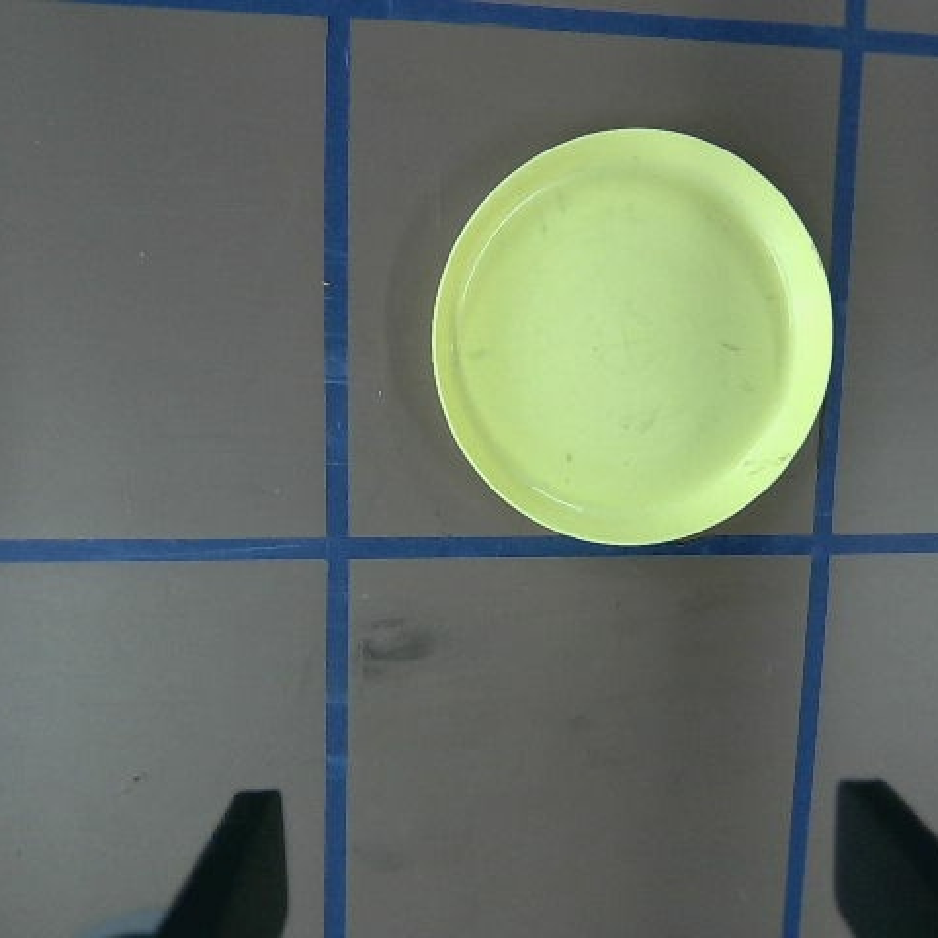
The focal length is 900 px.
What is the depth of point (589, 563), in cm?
43.7
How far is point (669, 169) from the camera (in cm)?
40.6
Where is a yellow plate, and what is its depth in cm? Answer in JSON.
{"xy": [634, 311], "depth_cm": 42.0}
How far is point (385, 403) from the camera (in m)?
0.414
